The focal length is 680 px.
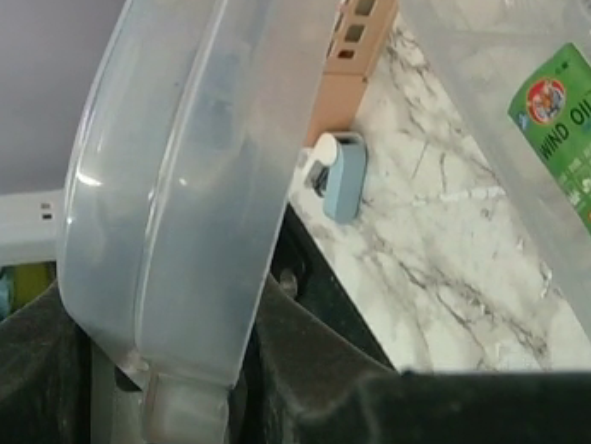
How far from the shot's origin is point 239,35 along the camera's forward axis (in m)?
0.088

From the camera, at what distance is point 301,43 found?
3.59 inches

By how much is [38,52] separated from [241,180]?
75.3 centimetres

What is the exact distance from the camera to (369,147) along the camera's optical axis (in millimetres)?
516

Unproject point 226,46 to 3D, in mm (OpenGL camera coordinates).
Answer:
(-9, 23, -88)

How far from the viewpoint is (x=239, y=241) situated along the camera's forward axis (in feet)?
0.297

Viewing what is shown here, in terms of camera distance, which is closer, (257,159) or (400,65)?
(257,159)

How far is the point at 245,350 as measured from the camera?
0.094 m

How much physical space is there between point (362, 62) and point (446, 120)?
0.278ft

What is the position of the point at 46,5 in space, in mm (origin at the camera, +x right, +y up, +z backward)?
(-282, 245, -718)

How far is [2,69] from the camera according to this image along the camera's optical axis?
2.458ft

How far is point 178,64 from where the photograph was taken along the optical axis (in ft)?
0.286

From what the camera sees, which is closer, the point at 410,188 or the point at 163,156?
the point at 163,156

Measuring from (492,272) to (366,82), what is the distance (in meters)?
0.171

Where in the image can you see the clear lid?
(198, 91)

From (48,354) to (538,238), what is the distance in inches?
7.26

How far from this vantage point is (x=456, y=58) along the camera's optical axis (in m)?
0.257

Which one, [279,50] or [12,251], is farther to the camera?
[12,251]
